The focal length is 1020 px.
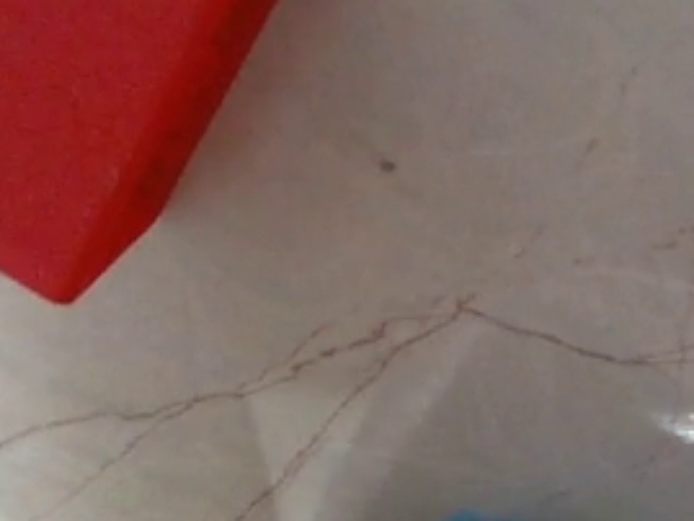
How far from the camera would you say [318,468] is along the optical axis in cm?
9.3

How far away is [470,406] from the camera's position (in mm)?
86

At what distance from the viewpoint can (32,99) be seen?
66 mm

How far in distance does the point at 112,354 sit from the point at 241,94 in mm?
28

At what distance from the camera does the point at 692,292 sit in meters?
0.077

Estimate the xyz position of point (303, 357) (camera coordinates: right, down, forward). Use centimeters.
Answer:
(-0.4, 0.8, 8.8)

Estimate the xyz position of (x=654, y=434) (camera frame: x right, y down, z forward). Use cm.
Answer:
(2.6, 1.5, 8.3)

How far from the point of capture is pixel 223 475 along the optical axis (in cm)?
9.6

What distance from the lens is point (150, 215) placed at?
0.264 ft

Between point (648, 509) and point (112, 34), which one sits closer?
point (112, 34)

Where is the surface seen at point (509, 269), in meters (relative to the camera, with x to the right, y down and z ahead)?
(0.013, 0.001, 0.080)

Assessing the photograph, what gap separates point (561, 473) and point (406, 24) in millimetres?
41

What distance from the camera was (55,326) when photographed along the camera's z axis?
0.093 m

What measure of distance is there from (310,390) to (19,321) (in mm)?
26

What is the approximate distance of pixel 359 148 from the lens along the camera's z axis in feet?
0.258

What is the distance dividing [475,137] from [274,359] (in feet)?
0.089

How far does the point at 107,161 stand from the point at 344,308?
2.6 centimetres

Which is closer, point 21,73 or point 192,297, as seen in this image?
point 21,73

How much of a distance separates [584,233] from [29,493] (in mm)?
60

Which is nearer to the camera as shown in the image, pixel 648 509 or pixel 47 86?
pixel 47 86

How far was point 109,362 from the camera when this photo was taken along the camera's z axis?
9.3 centimetres
